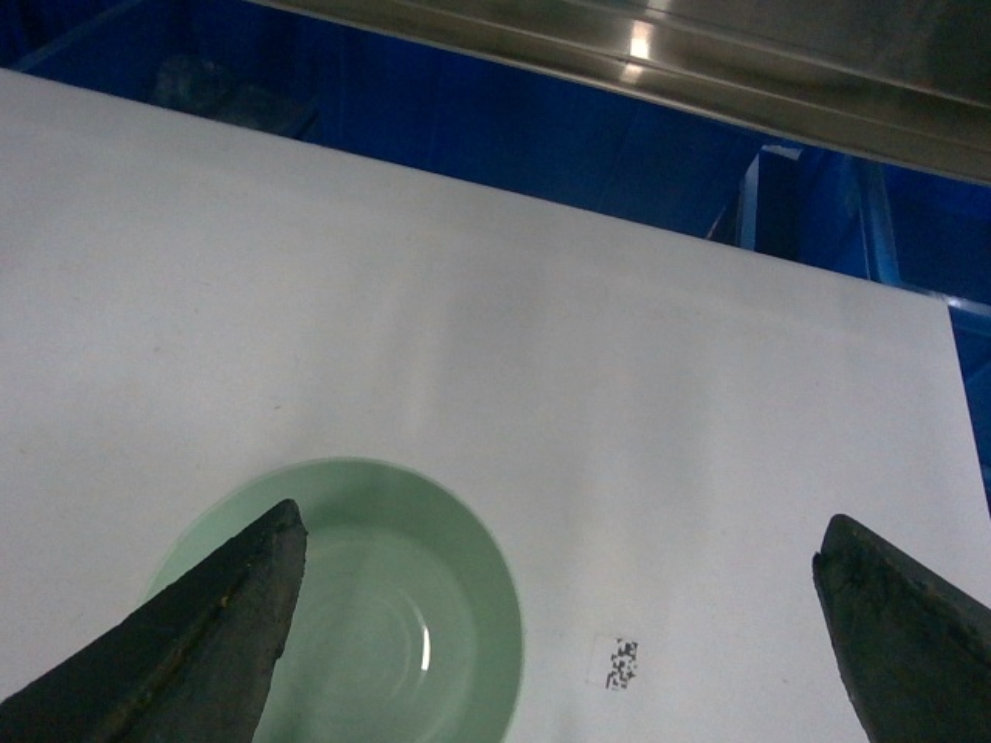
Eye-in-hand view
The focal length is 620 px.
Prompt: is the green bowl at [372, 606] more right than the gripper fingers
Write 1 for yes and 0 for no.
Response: 0

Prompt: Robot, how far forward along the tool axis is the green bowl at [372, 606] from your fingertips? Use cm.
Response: 8.6 cm.

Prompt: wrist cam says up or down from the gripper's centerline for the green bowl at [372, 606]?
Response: Down.

